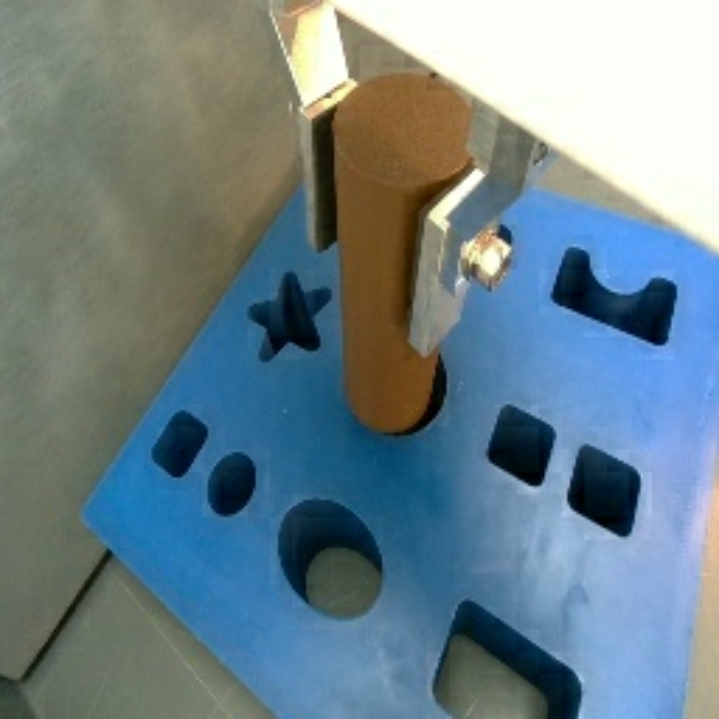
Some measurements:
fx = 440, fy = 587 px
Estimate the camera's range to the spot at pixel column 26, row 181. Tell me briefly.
8.9 in or so.
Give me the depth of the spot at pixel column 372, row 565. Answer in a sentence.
The camera is 8.5 in from the spot at pixel column 372, row 565.
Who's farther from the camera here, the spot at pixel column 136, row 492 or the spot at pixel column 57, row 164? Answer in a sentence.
My answer is the spot at pixel column 57, row 164.
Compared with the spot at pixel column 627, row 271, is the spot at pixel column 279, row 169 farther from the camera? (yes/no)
yes
